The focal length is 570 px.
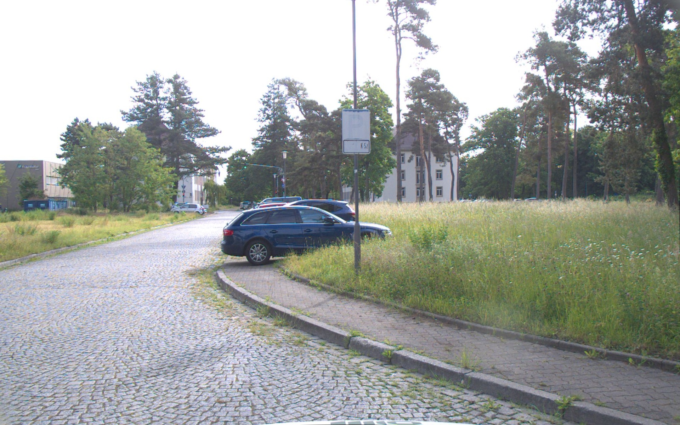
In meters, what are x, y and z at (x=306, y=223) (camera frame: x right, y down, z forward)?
(-1.01, 0.35, 14.86)

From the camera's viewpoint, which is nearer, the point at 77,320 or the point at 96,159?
the point at 77,320

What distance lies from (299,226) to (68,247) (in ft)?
37.6

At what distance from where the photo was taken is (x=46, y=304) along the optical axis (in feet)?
29.4

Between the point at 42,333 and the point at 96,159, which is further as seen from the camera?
the point at 96,159

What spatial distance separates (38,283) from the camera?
1156 cm

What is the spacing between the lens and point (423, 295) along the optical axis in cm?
788

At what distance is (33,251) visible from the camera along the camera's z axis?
18.5 m

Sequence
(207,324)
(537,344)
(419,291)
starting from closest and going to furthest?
(537,344) → (207,324) → (419,291)

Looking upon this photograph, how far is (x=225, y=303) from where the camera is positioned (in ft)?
30.3

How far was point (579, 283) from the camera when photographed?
7.16 m

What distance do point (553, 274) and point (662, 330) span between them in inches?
70.5

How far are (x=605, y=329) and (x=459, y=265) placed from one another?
308 cm

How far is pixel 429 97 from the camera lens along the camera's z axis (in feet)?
236

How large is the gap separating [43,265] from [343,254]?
914cm

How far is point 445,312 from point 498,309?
74cm

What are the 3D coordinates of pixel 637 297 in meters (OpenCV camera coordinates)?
(3.01, 0.87, 5.89)

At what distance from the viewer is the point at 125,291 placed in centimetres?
1039

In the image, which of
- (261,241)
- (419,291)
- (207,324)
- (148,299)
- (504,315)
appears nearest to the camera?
(504,315)

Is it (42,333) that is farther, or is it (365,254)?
(365,254)

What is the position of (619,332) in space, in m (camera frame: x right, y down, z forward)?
(2.70, 1.16, 5.63)

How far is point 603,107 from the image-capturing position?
29530 mm

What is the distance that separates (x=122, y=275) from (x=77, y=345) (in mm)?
6735
